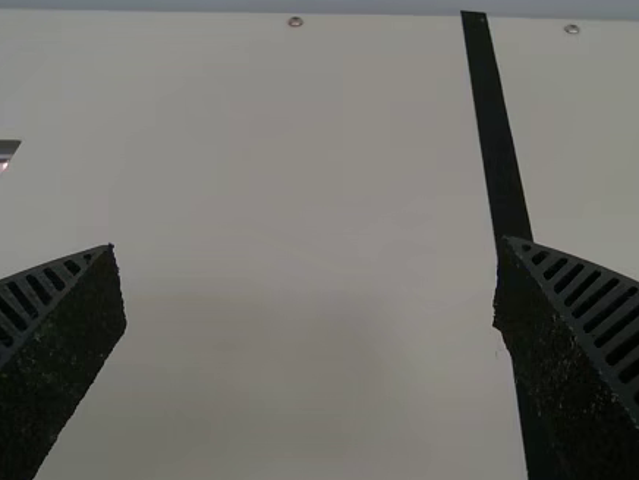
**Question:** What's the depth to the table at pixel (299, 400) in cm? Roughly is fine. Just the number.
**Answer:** 30

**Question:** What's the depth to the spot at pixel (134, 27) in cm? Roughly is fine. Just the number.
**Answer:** 55

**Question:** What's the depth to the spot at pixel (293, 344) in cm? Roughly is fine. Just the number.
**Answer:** 32

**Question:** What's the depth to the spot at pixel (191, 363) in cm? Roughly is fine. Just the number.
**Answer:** 31

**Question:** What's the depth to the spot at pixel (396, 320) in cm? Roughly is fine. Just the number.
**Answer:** 33

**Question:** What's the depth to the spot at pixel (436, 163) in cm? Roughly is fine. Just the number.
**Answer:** 41

